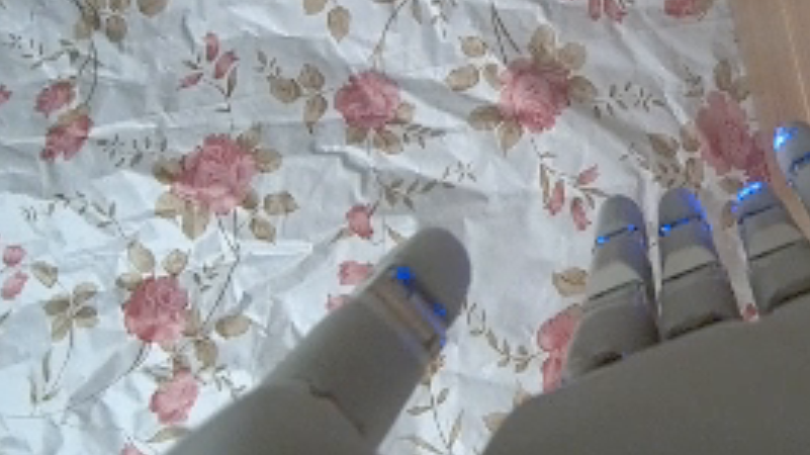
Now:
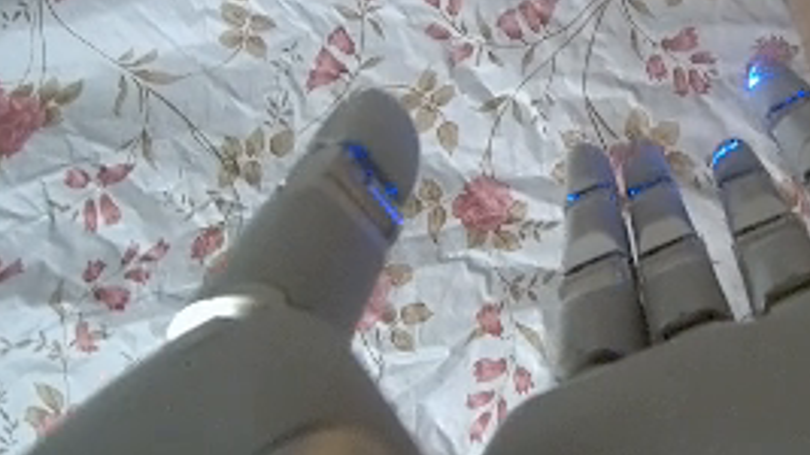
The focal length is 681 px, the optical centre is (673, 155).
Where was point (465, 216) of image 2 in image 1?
[347, 110]
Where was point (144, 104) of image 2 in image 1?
out of view
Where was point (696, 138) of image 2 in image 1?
[602, 66]
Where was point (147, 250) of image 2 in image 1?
out of view
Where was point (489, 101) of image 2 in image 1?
out of view
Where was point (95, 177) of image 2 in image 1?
out of view
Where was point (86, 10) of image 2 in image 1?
out of view
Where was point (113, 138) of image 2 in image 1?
out of view
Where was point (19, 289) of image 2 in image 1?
out of view
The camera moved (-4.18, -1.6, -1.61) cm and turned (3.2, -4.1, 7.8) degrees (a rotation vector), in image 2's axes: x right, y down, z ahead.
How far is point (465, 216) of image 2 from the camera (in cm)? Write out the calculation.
Match in image 1: (347, 110)
Lens distortion: small
Corrected for the turn = (347, 110) rotated by (-3.2, 4.1, -7.8) degrees = (405, 189)
Parallax in x = 405 - 465 = -60 px
Pixels from centre = 405 - 673 = -268 px
Depth = (focal length × move right - pixels from centre × move ahead) / parallax = (681 × (-4.18) - (-268) × (-1.61)) / (-60) = (-2846.58 - 431.48) / (-60) = -3278.06 / (-60) = 54.6 cm
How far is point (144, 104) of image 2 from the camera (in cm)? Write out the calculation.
Match in image 1: out of view, so can't triangulate
Depth by eye ≈ 57.6 cm
